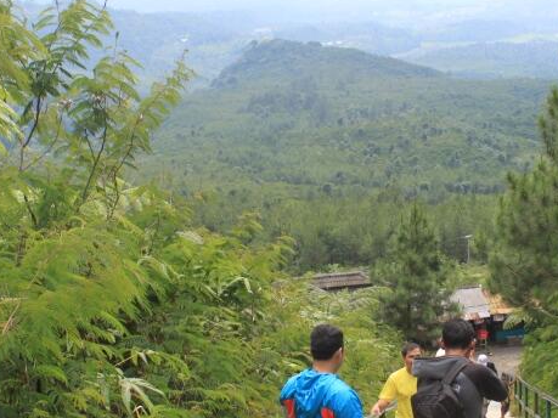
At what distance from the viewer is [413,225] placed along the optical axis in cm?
4076

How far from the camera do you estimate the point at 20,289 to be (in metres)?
3.40

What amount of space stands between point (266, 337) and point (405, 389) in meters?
1.31

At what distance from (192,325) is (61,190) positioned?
1.57m

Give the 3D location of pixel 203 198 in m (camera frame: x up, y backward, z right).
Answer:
(0.08, -6.98, -0.61)

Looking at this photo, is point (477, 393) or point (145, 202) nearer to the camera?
point (477, 393)

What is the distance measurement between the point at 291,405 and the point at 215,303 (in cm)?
296

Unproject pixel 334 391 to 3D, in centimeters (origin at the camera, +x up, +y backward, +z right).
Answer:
(-93, -413, 28)

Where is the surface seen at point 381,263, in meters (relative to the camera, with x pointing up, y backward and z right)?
(-2.81, -42.61, 5.31)

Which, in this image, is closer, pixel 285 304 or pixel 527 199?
pixel 285 304

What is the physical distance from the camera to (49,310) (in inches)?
123

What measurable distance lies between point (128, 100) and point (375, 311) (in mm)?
31847

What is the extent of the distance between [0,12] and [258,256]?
10.8 feet

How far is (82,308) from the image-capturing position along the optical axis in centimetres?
329

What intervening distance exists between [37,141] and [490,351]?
52.8m

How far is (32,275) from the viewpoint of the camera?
345 centimetres

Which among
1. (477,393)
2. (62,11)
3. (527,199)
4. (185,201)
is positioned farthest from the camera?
(527,199)

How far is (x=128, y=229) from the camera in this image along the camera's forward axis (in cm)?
525

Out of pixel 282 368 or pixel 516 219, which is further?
pixel 516 219

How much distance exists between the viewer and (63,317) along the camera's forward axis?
10.4ft

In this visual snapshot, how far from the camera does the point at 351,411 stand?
13.5ft

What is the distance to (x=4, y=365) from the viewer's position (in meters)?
3.46

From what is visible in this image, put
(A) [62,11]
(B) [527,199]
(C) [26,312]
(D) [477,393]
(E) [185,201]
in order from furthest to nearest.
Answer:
(B) [527,199]
(E) [185,201]
(A) [62,11]
(D) [477,393]
(C) [26,312]
